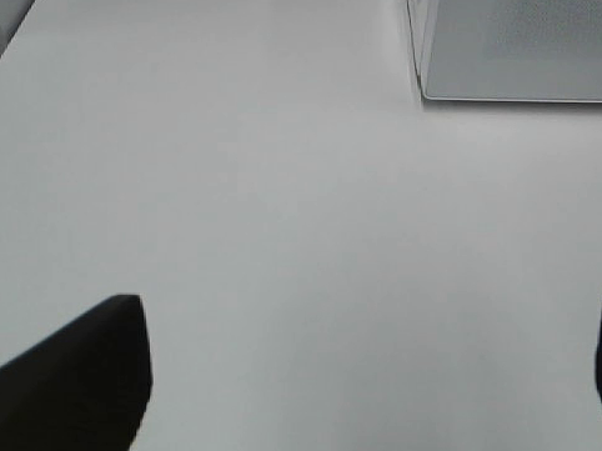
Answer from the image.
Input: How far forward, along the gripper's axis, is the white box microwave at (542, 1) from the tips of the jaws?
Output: Approx. 36.3 centimetres.
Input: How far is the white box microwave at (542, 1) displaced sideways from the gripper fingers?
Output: Estimate: 12.8 centimetres to the right.
